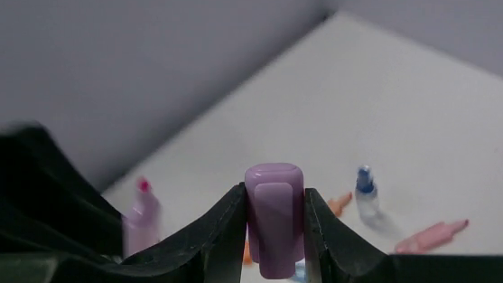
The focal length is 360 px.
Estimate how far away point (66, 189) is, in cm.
22.9
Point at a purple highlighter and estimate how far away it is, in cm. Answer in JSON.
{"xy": [275, 189], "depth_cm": 13.5}
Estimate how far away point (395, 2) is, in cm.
72.1
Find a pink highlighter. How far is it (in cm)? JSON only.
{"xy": [440, 233], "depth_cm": 50.0}
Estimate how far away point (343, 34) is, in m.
0.825
